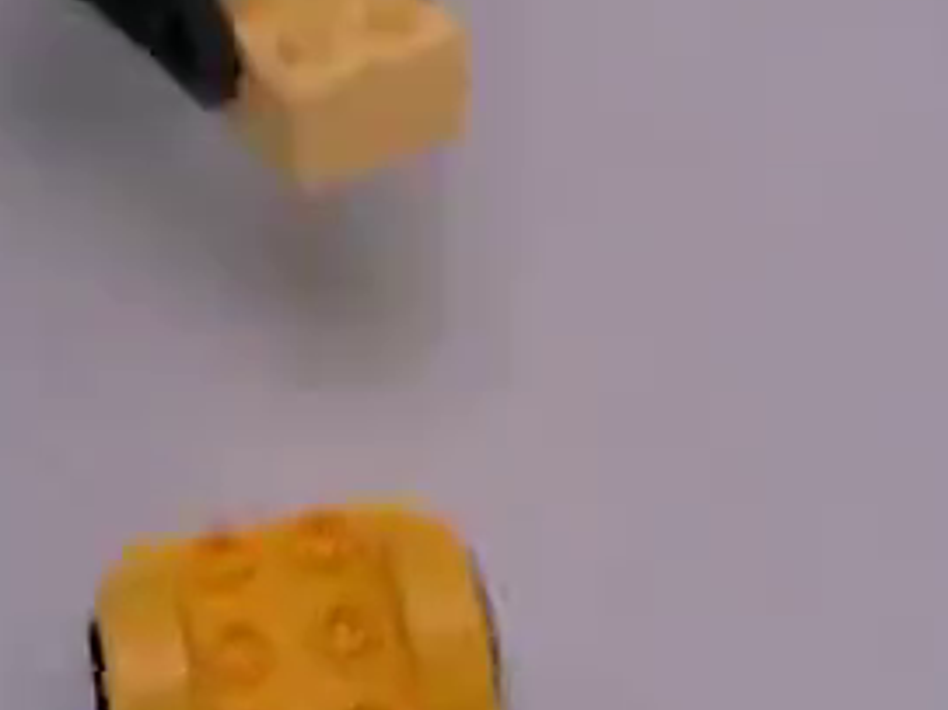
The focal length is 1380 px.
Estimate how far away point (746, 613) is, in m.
0.237
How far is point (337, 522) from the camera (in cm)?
21.9
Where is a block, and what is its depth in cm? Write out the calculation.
Pixel: (355, 61)
Opposite edges: (237, 104), (451, 18)
Apparent size = √((451 − 237)² + (104 − 18)²) = 231 px
Real size ≈ 3.5 cm
Depth = focal length × real size / apparent size = 1380 × 3.5 / 231 = 20.9 cm
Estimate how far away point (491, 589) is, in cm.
23.8
